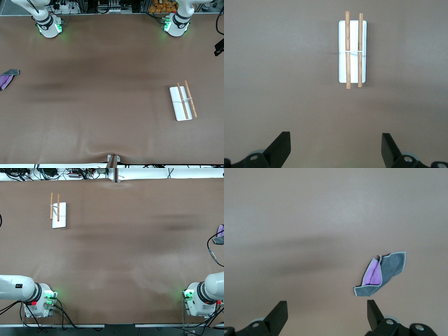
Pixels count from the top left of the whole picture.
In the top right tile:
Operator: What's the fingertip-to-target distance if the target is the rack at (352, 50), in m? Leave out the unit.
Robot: 0.416
